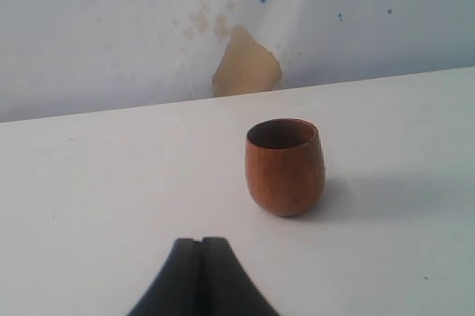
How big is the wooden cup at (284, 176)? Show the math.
Physical size ≈ 9.6 cm
Edge pixels: (284, 118), (284, 217)
Size in pixels = 217 − 118 = 99 px
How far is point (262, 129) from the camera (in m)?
0.454
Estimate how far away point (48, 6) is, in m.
0.726
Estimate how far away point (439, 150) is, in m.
0.503
